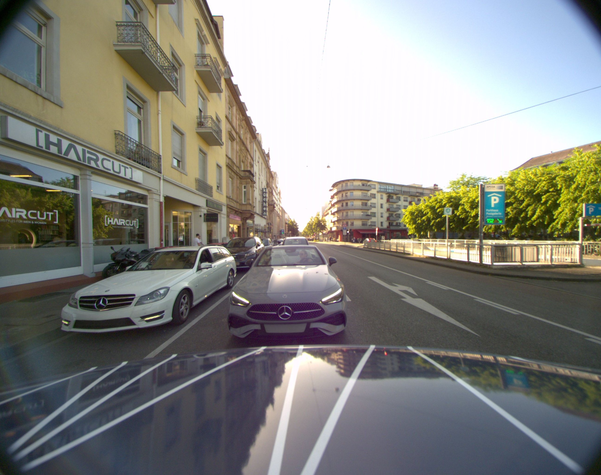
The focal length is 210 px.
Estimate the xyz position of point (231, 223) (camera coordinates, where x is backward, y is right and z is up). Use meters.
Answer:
(-20.13, -6.73, 1.57)

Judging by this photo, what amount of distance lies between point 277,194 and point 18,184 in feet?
196

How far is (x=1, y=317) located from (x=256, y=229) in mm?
29794

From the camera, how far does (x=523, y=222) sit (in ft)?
62.6

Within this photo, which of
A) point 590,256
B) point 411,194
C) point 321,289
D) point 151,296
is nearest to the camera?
point 321,289

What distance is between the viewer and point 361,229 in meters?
61.0

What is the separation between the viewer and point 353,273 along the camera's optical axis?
9.46 m

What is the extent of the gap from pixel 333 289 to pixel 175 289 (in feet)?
9.52

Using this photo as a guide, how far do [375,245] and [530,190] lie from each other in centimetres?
1351

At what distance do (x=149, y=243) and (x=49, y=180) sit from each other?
368 centimetres

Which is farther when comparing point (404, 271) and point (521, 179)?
point (521, 179)

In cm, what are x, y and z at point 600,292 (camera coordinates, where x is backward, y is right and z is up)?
(-624, 883, -156)

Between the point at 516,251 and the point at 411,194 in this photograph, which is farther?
the point at 411,194

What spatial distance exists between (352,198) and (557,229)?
44991 millimetres

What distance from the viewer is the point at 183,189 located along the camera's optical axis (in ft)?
39.3

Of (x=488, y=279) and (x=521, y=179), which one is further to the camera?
(x=521, y=179)

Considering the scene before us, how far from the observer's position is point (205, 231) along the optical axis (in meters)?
15.0

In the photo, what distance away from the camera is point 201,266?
5634 millimetres

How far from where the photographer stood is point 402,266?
1206 cm

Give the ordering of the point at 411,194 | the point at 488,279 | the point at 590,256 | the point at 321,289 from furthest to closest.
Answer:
the point at 411,194 → the point at 590,256 → the point at 488,279 → the point at 321,289

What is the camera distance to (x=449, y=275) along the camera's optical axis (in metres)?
9.20

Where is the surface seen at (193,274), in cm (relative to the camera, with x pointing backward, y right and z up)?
(-464, -237, -75)

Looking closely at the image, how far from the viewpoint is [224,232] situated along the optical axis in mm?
18721
